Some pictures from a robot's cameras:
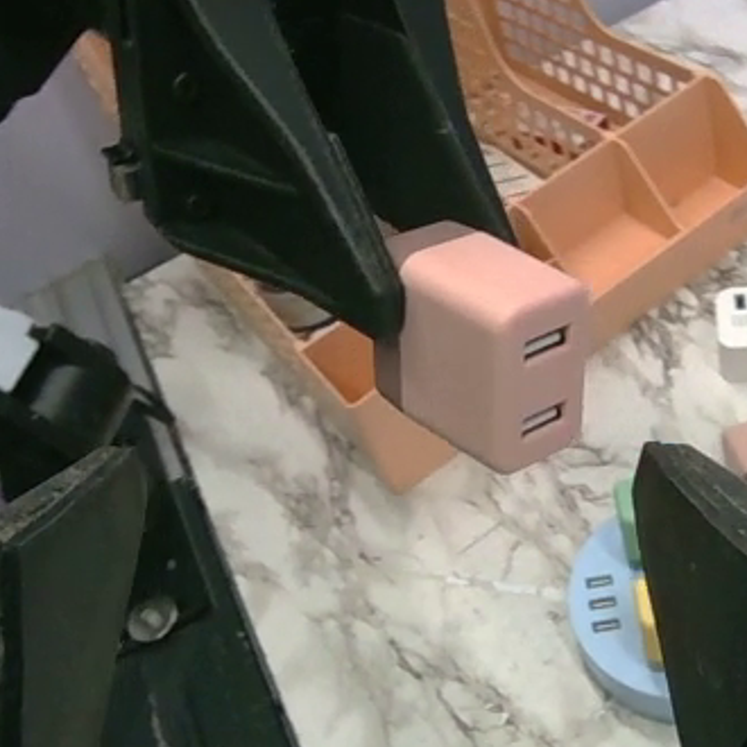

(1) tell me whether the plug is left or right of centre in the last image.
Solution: right
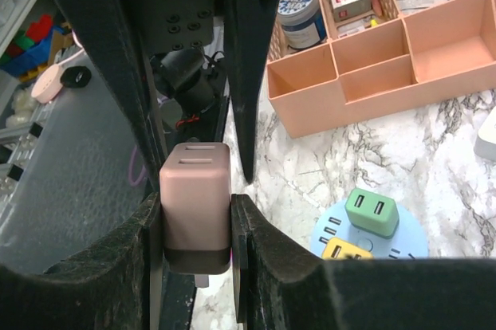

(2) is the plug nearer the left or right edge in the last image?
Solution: right
